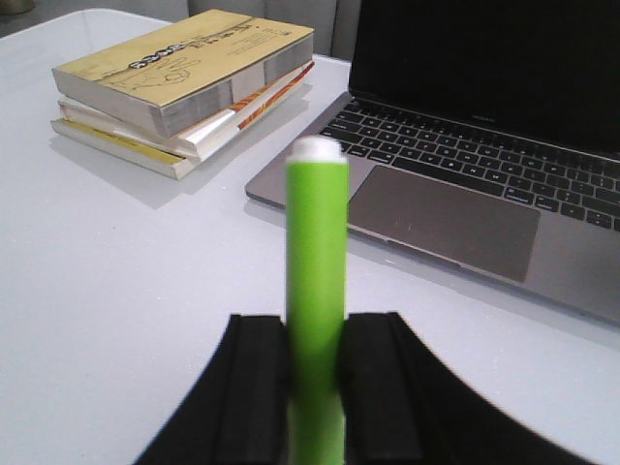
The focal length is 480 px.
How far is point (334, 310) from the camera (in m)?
0.109
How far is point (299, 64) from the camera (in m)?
0.507
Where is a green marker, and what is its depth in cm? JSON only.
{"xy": [317, 169], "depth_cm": 10.2}
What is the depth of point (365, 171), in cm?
41.2
